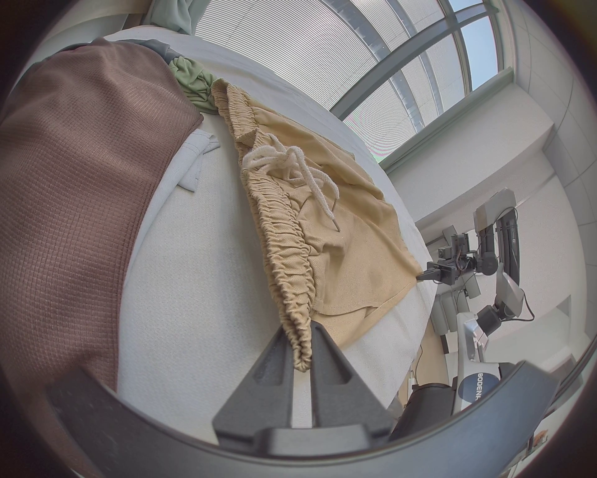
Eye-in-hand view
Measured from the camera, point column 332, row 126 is 666 millimeters away.
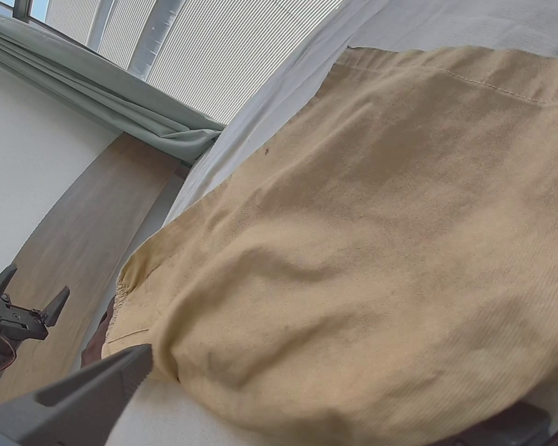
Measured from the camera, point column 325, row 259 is 98 millimeters away.
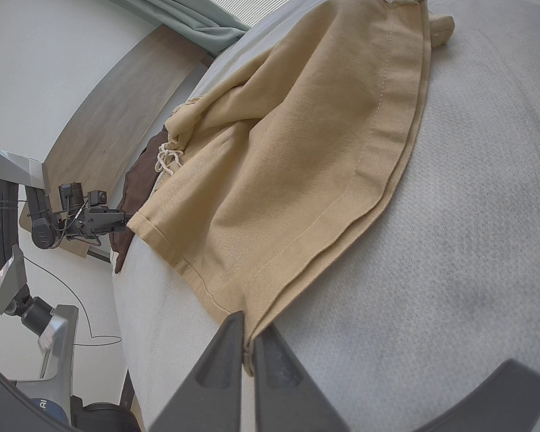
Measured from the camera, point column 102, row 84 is 637 millimeters away.
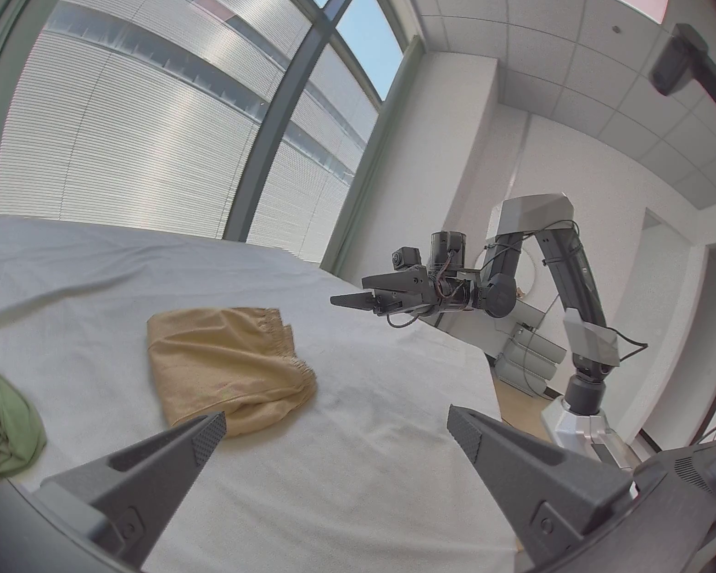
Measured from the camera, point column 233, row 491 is 165 millimeters away.
